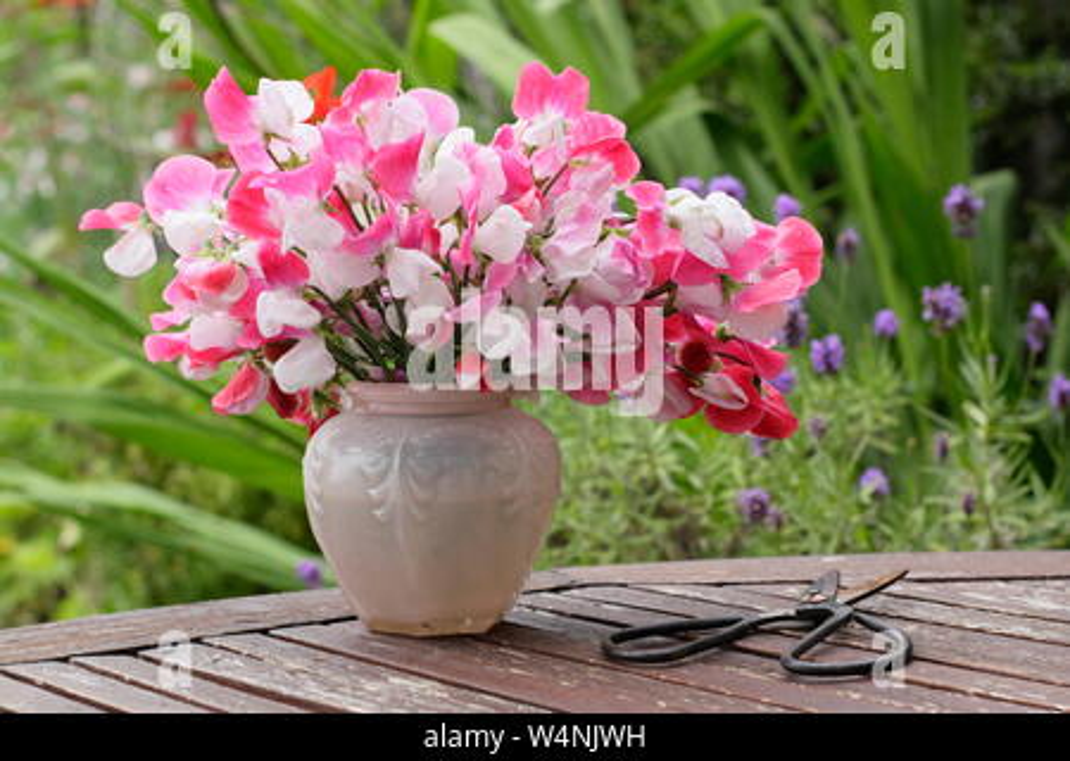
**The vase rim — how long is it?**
0.1 metres

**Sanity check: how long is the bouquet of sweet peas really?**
0.3 metres

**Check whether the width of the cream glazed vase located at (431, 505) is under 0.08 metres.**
No

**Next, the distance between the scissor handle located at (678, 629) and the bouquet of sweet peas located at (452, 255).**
0.2 metres

